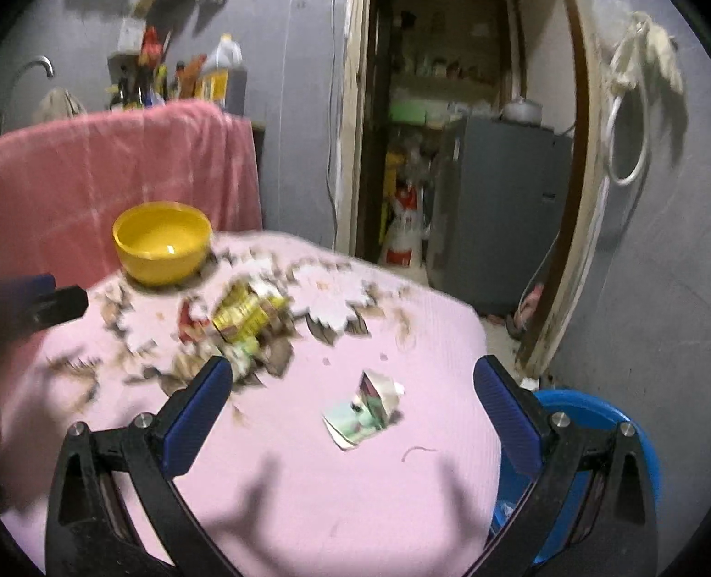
> How far off is the spot at pixel (456, 79) from whoever took this picture? Use mm.
1426 millimetres
> How far off is the spot at pixel (556, 420) from whoever took this picture? Use mm.
60 millimetres
> How far off is the spot at pixel (569, 248) from whoever took this picture? Use mm.
675 millimetres
> How far off is the spot at pixel (436, 471) from whoever took this picture? Use mm.
152 millimetres
> How far off is the spot at pixel (426, 225) from whoever took this picture? Use mm.
1598 millimetres
> How far off is the spot at pixel (157, 273) from whoever took this picture? Use mm.
268 millimetres
> i need the depth for the spot at pixel (441, 57)
Use mm.
1372 millimetres
